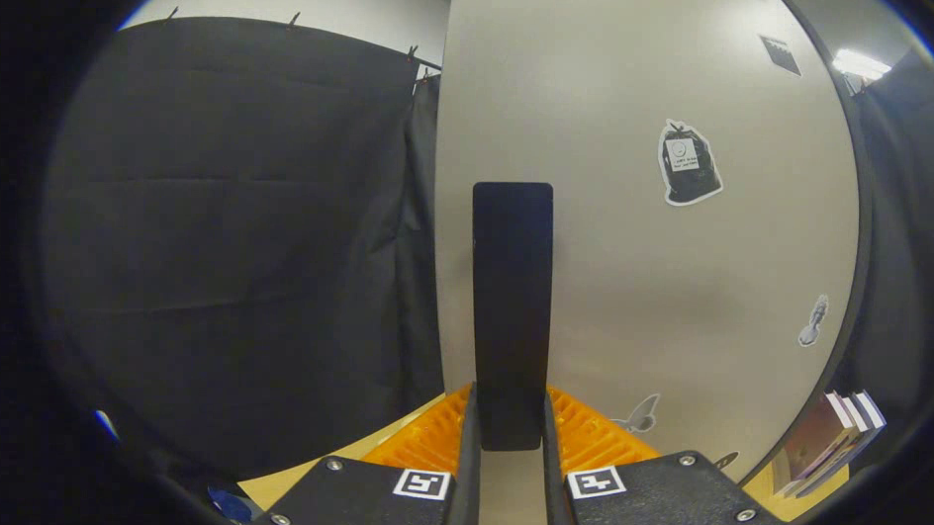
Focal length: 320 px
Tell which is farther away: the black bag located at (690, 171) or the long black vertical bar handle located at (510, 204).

The black bag

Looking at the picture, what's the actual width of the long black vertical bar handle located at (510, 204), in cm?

Approximately 2.8 centimetres

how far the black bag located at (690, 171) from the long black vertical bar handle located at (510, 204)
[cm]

Approximately 10.3 centimetres

